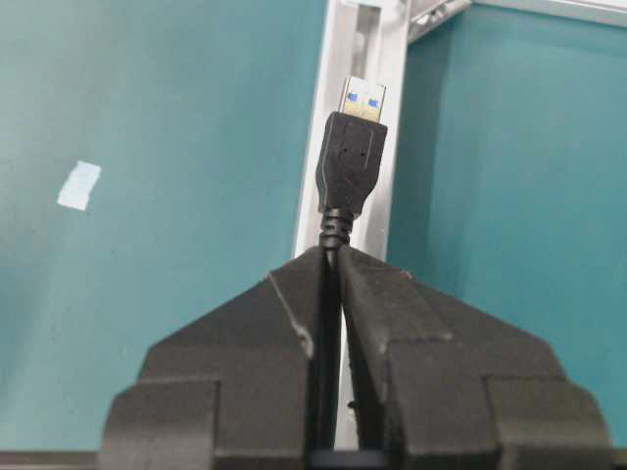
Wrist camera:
In this picture, how far from the camera is the plug at pixel (x=352, y=162)? Use meters. Just the number.
0.161
Tell me: the spot at pixel (x=207, y=289) or the spot at pixel (x=185, y=371), which is nearer the camera?
spot at pixel (x=185, y=371)
Estimate the camera's range to the spot at pixel (x=603, y=200). Use meters. Just the number.
0.244
Give me the depth of the spot at pixel (x=76, y=320). Use meters. Just the number.
0.220
how far the plug at pixel (x=352, y=162) from the spot at pixel (x=76, y=320)
Use meters. Just the number.
0.118
How far is the spot at pixel (x=54, y=88) from me, looking through this camera? Use meters. Just the number.
0.242
At what distance from the camera does the spot at pixel (x=422, y=91) appear? Use meters. Just the number.
0.252
